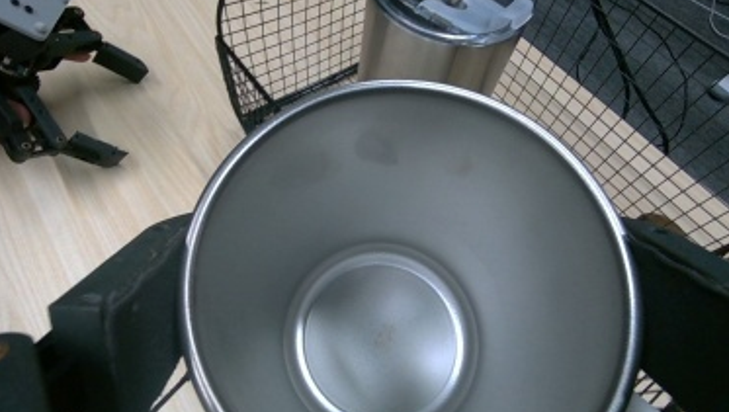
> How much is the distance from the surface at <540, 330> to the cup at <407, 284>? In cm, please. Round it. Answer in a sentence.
From the surface at <540, 330> to the cup at <407, 284> it is 4 centimeters.
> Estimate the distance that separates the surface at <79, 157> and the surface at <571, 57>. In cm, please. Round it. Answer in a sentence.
The 3D distance between the surface at <79, 157> and the surface at <571, 57> comes to 145 centimeters.
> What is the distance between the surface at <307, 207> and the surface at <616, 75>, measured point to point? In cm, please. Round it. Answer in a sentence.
As the crow flies, the surface at <307, 207> to the surface at <616, 75> is 156 centimeters.
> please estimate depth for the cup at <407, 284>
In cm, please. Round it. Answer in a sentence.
From the viewpoint of this photo, the cup at <407, 284> is 11 centimeters away.
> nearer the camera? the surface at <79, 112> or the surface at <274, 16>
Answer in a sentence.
Between the surface at <274, 16> and the surface at <79, 112>, the nearer to the camera turns out to be the surface at <79, 112>.
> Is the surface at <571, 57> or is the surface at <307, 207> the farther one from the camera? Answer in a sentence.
Of the surface at <571, 57> and the surface at <307, 207>, the one with the larger depth is the surface at <571, 57>.
